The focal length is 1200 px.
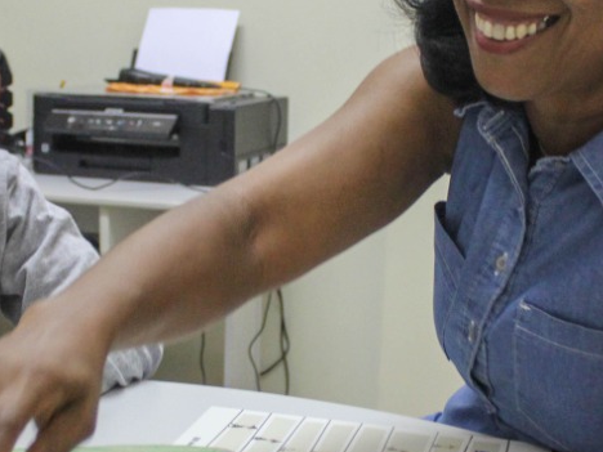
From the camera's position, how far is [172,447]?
102 cm

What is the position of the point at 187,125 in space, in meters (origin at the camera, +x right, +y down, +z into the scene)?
(-0.25, -0.22, 2.64)

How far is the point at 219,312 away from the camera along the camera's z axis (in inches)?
43.5

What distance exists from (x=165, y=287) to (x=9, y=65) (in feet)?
7.65

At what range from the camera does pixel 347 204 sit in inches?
46.4

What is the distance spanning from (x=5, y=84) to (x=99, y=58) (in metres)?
0.37

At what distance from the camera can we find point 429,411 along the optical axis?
9.18 ft

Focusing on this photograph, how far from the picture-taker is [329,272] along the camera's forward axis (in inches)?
119

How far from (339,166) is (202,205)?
16 centimetres

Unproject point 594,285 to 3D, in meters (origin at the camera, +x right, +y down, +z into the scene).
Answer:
(0.25, 0.05, 1.02)

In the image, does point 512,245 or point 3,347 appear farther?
point 512,245

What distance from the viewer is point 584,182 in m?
1.05

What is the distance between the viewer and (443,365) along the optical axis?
2.73 metres

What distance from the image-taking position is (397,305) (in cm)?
272

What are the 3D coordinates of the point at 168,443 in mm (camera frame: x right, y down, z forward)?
(-120, 196, 1068)

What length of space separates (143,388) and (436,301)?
12.5 inches

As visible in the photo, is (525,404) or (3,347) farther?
(525,404)

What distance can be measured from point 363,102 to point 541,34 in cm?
28

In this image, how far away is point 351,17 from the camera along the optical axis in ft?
9.67

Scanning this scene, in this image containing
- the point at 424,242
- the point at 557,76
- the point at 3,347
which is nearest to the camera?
the point at 3,347

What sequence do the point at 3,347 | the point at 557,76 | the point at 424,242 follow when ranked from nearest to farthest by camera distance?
the point at 3,347 < the point at 557,76 < the point at 424,242

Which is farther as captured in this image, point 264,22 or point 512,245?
point 264,22

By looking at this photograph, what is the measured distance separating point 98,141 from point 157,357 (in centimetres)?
149
